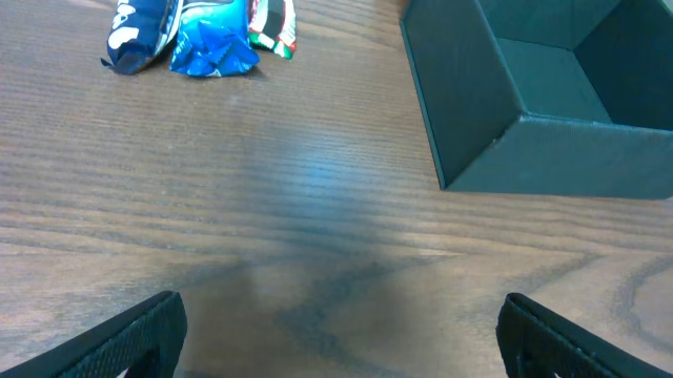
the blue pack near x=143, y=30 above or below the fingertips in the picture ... above
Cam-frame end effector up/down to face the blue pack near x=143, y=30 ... up
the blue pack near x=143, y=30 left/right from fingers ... left by 4.6 inches
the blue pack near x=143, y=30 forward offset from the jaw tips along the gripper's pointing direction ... 6.1 inches
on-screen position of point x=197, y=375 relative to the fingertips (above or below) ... below
